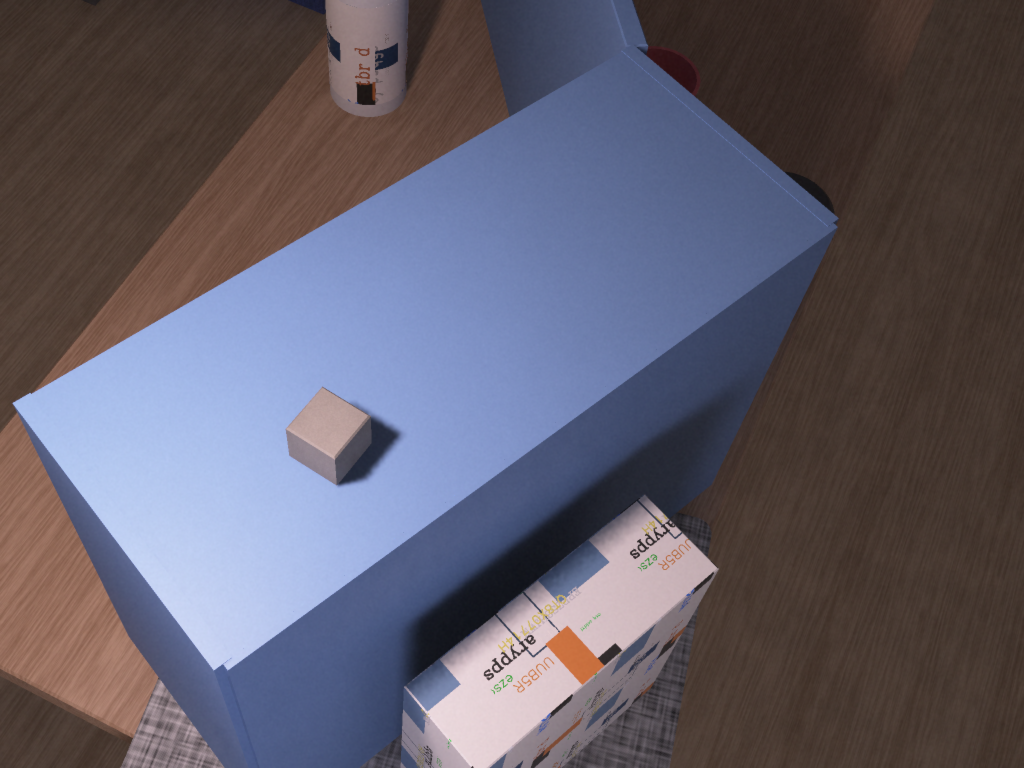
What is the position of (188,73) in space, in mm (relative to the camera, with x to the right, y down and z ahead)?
(-617, -592, 2376)

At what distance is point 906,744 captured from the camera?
181.0 cm

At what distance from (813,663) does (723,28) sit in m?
1.030

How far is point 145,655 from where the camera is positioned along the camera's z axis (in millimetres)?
820

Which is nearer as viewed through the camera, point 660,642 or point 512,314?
point 512,314

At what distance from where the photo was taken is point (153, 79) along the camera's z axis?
7.743ft

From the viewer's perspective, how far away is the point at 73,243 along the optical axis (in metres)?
2.146

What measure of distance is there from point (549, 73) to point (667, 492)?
33.4 cm

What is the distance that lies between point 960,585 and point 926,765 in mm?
300

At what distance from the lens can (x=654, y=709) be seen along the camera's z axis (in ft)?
2.805

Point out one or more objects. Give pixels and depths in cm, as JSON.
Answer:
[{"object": "block", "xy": [329, 435], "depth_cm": 56.0}]

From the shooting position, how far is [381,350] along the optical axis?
0.618 metres

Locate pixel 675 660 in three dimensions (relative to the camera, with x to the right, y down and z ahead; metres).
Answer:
(0.115, 0.194, 0.875)

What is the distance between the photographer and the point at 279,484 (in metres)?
0.575

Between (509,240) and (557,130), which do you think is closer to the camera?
(509,240)

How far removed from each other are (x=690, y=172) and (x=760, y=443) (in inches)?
55.50

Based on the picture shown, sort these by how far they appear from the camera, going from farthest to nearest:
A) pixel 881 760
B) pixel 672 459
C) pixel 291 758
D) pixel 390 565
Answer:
1. pixel 881 760
2. pixel 672 459
3. pixel 291 758
4. pixel 390 565

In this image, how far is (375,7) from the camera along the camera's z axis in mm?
1012
